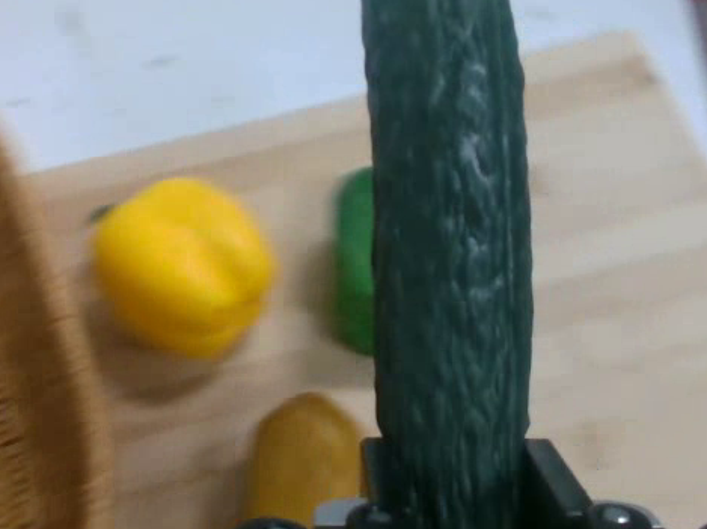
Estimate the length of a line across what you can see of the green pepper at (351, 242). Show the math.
Actual size ≈ 8.7 cm
Edges: (351, 172), (351, 350)
Size in the image = 350 - 172 = 178 px
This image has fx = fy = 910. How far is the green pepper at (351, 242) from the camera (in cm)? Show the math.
Depth = focal length * actual size / size in the image = 910 * 8.7 / 178 = 44.5 cm
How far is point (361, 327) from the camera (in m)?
0.43
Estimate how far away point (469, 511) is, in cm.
15.5
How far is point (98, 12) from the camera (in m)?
0.54
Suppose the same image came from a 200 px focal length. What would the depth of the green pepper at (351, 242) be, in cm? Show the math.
Depth = focal length * actual size / size in the image = 200 * 8.7 / 178 = 9.8 cm
